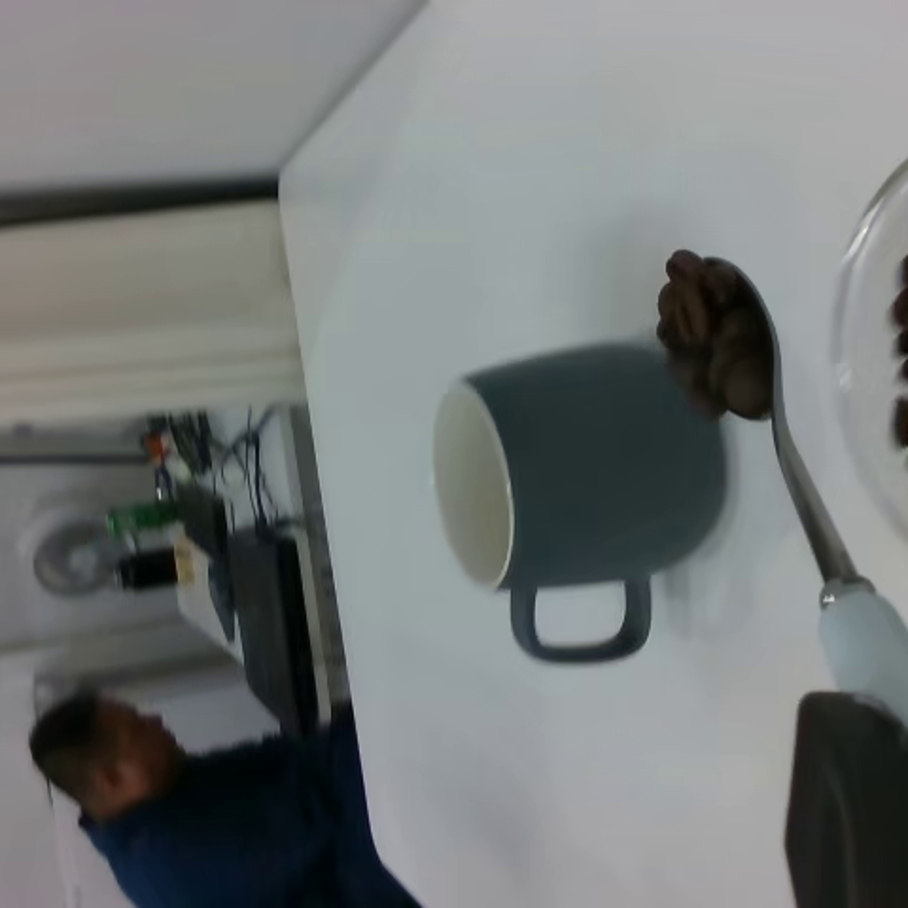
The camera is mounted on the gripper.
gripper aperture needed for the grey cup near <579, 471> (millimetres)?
Somewhere near 106 millimetres.
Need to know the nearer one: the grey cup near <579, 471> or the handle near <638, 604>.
Pretty sure it's the grey cup.
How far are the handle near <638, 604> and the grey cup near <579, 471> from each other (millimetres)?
Roughly 84 millimetres in a straight line.
